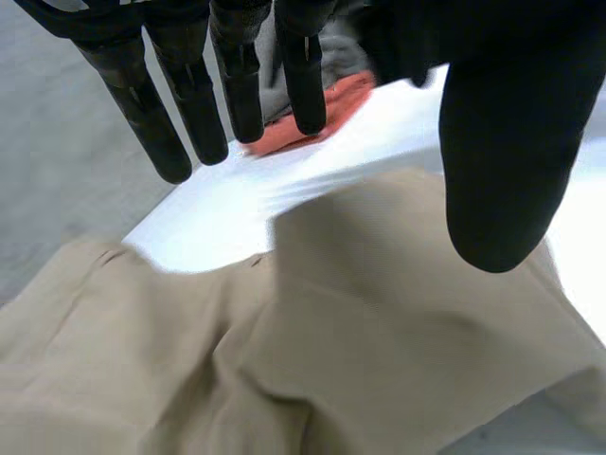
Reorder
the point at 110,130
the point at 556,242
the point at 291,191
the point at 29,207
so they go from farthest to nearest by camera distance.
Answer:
the point at 110,130 > the point at 29,207 > the point at 291,191 > the point at 556,242

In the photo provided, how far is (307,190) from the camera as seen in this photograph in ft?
1.641

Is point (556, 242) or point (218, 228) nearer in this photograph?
point (556, 242)

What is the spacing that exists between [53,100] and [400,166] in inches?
24.56

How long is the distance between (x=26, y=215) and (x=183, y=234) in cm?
27.3

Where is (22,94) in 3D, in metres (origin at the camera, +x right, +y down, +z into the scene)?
(-0.475, -0.230, 0.622)

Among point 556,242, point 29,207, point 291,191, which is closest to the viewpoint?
point 556,242

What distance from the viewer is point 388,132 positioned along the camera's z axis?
0.533 metres

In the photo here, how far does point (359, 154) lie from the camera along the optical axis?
0.519m

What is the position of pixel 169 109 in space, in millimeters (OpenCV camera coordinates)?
(-310, -280, 856)

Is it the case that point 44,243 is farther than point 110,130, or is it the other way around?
point 110,130

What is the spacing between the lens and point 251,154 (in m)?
0.764

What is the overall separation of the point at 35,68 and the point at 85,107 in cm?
9.3

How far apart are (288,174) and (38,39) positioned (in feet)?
1.693

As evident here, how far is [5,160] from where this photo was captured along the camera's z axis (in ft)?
1.948

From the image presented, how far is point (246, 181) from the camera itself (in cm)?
64.2

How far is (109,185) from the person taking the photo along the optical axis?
728 mm

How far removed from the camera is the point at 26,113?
0.625 metres

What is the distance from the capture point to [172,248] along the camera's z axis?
1.819 ft

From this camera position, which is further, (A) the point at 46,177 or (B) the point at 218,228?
(A) the point at 46,177

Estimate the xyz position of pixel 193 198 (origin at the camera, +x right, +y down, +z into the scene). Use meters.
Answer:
(-0.212, -0.062, 0.716)

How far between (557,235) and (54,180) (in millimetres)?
735

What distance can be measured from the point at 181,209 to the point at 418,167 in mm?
455
